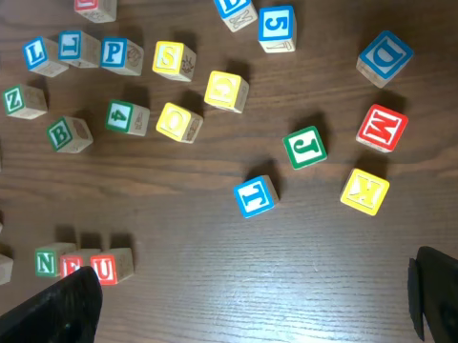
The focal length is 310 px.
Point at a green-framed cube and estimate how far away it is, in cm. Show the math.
Pixel: (304, 148)
Edge pixels: (298, 131), (311, 164)
Size in pixels = sqrt((311 - 298)^2 + (164 - 131)^2) = 35 px
Real size: about 3.0 cm
Distance = focal length * real size / size in pixels = 310 * 3.0 / 35 = 26.6 cm
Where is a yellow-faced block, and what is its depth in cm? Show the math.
Pixel: (366, 187)
Edge pixels: (346, 184), (383, 200)
Size in pixels = sqrt((383 - 346)^2 + (200 - 184)^2) = 40 px
Real size: about 3.1 cm
Distance = focal length * real size / size in pixels = 310 * 3.1 / 40 = 24.0 cm
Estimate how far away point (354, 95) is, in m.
0.280
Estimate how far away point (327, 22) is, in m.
0.286
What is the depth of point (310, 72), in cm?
29.1
